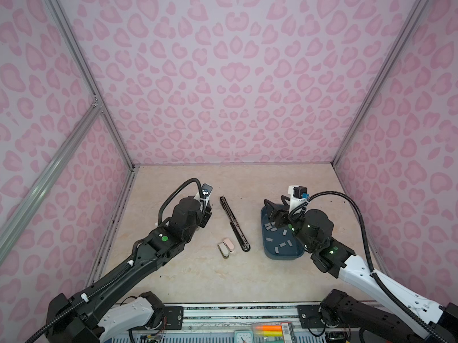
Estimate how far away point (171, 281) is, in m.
0.834
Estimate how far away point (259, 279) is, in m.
0.835
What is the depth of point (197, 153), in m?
1.216
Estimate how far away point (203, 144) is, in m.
1.172
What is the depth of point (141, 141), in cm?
114.9
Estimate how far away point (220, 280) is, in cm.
83.3
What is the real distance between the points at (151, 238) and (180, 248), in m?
0.078
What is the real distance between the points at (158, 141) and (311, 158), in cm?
87.0
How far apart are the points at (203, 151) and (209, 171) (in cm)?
11.5
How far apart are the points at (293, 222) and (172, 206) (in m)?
0.616
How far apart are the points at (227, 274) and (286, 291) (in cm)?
23.1
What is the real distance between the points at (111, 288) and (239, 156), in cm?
94.0
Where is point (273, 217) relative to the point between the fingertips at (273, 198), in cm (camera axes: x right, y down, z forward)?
-1.9, 5.3, -7.9
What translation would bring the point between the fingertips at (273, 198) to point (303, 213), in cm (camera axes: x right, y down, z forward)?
8.4, 4.3, -5.4
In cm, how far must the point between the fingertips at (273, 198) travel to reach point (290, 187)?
11.2
